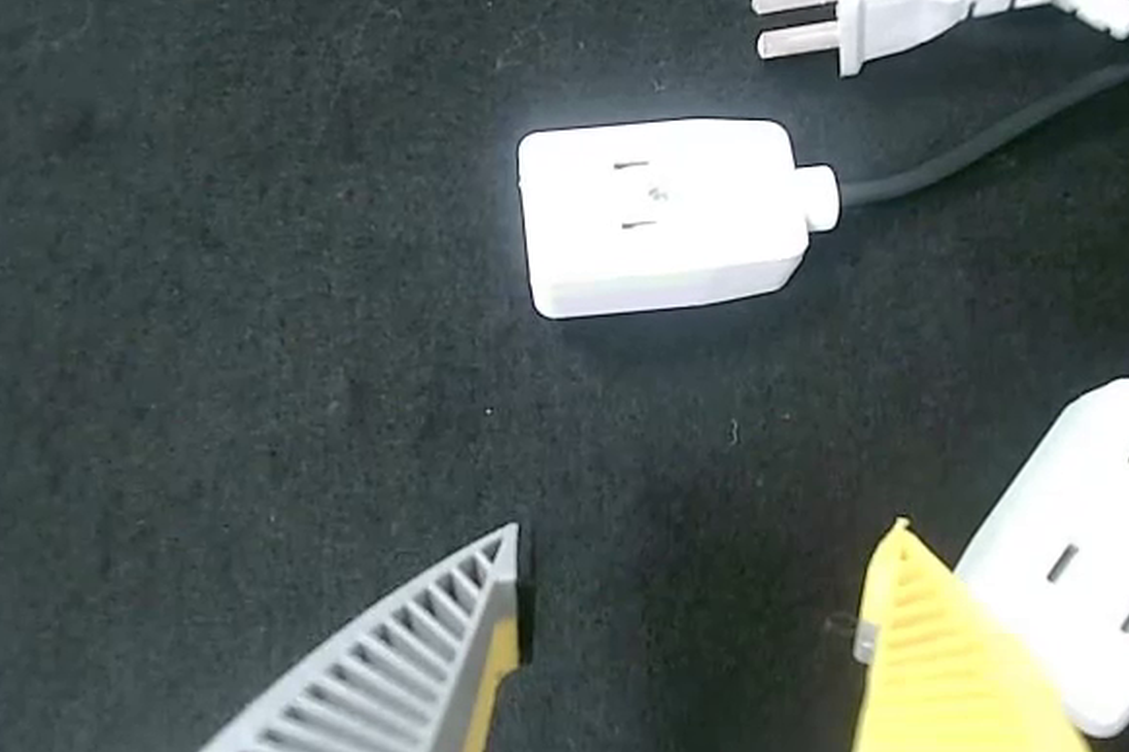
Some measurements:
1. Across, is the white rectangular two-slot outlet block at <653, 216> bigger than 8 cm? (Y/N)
N
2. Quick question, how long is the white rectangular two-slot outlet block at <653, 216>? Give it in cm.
about 5.6 cm
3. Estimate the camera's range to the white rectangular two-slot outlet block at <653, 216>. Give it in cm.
about 15.3 cm
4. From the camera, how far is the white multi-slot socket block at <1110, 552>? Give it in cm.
about 13.0 cm
